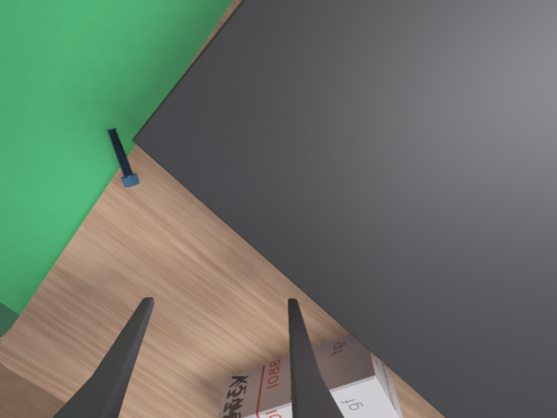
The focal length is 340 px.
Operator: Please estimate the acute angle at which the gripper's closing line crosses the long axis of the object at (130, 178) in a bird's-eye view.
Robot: 77°
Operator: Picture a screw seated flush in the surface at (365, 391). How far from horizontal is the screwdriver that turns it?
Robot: 90°
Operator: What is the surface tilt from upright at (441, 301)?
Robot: 90°
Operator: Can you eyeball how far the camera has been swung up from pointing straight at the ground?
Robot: 22°
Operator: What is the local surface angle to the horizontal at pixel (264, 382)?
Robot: 90°
